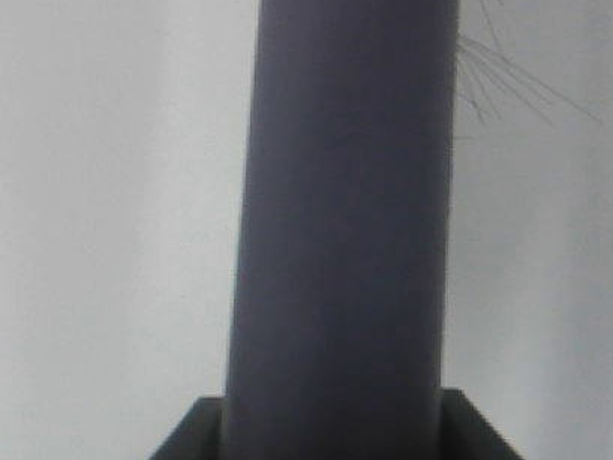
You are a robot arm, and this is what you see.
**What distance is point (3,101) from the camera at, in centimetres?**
33 centimetres

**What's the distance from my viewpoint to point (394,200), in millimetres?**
111 millimetres

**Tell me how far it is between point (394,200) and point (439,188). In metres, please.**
0.01 metres

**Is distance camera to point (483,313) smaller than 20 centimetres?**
no

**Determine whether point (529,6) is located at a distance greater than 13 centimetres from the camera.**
yes

